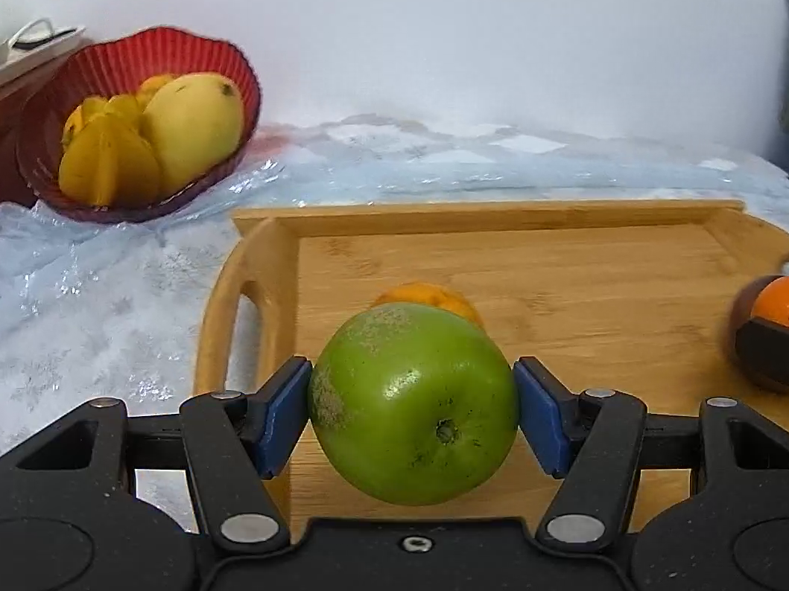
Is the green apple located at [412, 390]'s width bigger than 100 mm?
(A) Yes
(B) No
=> (B) No
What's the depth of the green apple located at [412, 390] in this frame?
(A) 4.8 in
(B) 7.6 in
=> (A) 4.8 in
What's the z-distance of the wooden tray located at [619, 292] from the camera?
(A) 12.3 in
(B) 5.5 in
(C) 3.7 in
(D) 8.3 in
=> (A) 12.3 in
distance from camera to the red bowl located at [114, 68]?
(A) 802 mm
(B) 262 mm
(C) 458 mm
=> (C) 458 mm
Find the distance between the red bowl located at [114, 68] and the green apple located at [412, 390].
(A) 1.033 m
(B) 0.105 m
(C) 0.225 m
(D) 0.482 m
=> (D) 0.482 m
